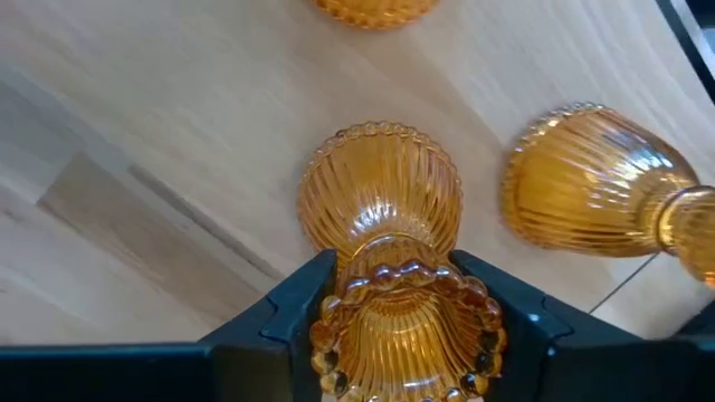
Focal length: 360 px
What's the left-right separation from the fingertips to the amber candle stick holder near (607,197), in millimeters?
77 mm to the right
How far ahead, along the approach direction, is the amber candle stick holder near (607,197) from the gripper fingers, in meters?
0.026 m
